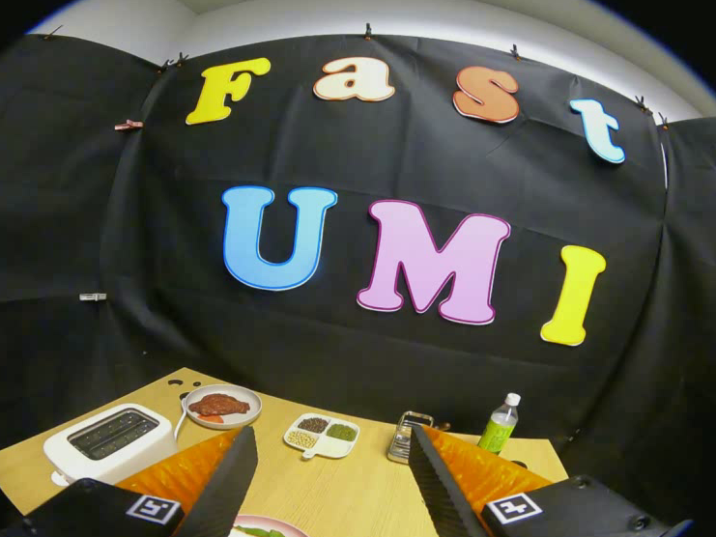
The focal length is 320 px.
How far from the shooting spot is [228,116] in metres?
0.829

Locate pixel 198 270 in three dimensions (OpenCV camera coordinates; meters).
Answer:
(-0.459, -0.004, 0.838)

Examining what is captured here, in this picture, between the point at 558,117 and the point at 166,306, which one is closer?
the point at 558,117

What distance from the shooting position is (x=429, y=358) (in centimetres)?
74.9

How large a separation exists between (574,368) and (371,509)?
0.682m

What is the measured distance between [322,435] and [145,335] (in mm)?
697

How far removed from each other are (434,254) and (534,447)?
2.090 feet

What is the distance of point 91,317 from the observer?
76.3 cm

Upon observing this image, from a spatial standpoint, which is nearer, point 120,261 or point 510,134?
point 510,134

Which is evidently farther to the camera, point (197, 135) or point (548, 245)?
point (197, 135)

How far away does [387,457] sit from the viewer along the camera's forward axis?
0.559 m

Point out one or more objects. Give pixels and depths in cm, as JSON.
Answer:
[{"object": "table", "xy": [350, 499], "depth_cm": 41.1}, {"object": "green bottle", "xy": [499, 425], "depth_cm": 52.8}, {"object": "split dish", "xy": [322, 436], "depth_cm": 59.4}, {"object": "toaster", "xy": [107, 440], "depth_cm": 26.3}]

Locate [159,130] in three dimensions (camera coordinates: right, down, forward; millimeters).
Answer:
(-680, -596, 866)

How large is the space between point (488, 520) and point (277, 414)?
0.747 m

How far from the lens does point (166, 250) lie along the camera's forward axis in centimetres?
85.5

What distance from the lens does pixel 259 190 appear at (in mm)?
806

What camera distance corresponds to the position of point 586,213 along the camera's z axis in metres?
0.690

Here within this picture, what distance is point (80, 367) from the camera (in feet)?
2.252
